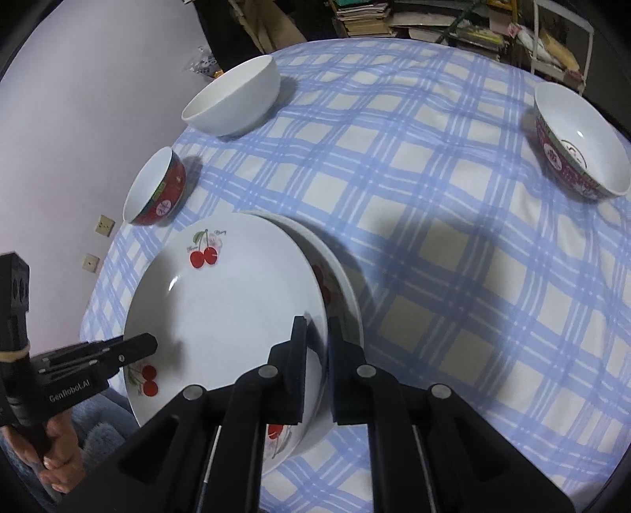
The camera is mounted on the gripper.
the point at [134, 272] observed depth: 0.271 meters
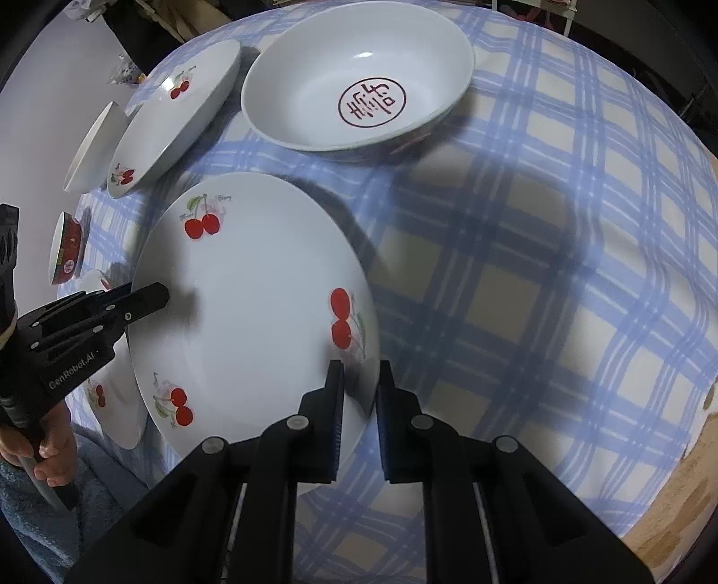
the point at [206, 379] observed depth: 0.161 meters
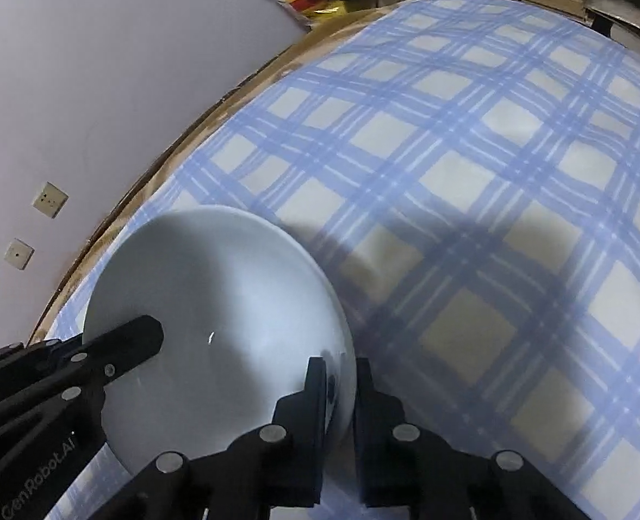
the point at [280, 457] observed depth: 0.068 meters
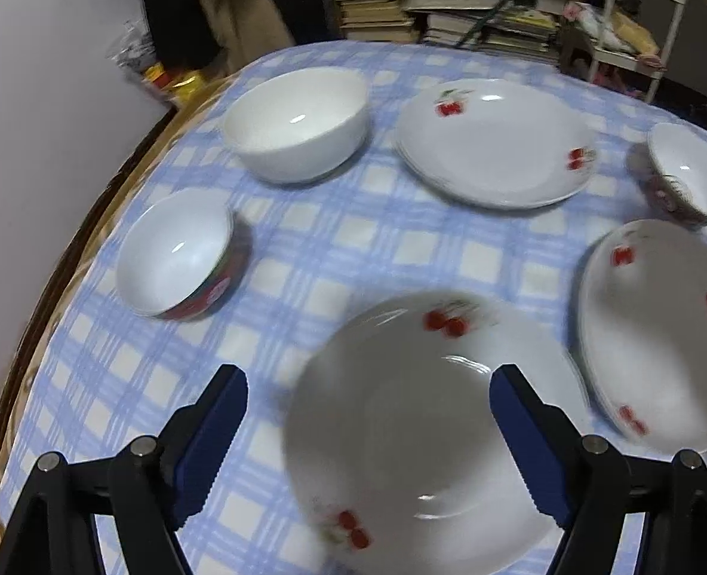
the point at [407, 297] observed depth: 0.226 meters
